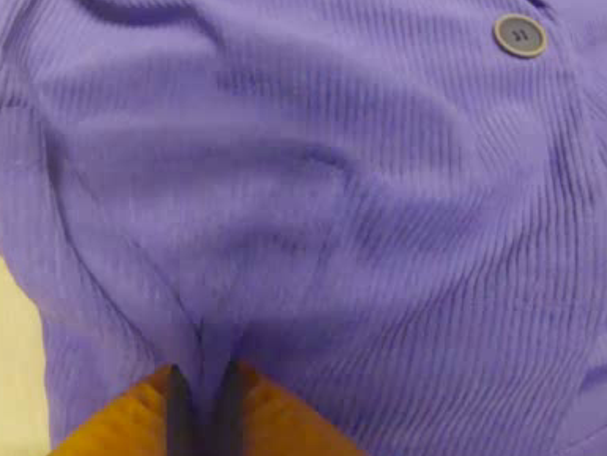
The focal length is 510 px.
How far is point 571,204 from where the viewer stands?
17.2 centimetres

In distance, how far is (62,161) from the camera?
153mm

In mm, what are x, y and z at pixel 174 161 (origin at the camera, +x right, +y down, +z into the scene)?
(-41, -24, 156)

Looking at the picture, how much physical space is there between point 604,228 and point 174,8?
0.188m

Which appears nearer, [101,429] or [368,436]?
[101,429]

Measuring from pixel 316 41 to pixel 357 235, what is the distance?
79 millimetres

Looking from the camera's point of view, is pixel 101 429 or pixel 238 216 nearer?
pixel 101 429

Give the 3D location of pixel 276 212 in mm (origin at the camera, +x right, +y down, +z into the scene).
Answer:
(-8, -6, 159)

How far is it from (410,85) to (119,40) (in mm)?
108

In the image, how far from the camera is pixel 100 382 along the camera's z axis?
14.8 centimetres

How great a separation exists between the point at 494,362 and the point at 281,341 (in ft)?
0.240

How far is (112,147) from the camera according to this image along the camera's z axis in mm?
153

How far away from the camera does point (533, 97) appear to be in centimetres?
18.3

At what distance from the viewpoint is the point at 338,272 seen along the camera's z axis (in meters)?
0.159

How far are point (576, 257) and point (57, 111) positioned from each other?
0.195 meters

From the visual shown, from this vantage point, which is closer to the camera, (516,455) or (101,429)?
(101,429)

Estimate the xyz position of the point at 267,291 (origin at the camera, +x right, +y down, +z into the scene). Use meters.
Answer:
(-0.011, 0.022, 0.155)

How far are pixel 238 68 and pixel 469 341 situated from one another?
0.131 metres

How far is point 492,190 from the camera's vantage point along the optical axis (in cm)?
16.8

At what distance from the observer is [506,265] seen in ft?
0.544

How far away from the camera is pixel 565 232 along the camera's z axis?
0.169 metres
